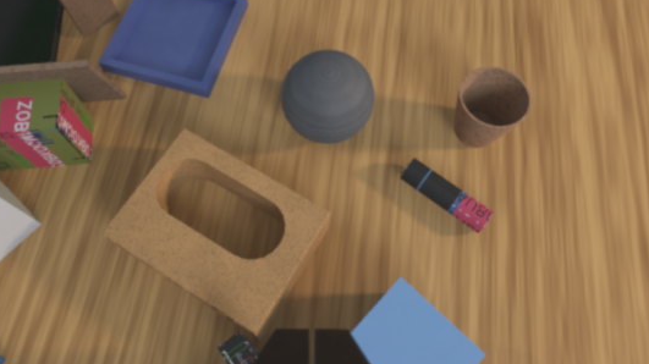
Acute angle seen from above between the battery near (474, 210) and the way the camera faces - 56°
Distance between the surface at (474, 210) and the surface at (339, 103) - 11.7 cm
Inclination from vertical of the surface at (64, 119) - 1°
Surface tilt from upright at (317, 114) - 38°
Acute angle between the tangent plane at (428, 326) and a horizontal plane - 0°
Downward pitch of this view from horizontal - 69°
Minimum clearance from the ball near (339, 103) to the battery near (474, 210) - 4.1 cm
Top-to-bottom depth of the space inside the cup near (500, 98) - 4.8 cm
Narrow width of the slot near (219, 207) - 4.1 cm
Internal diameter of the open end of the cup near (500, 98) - 4.5 cm
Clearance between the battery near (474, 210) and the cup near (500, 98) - 3.5 cm
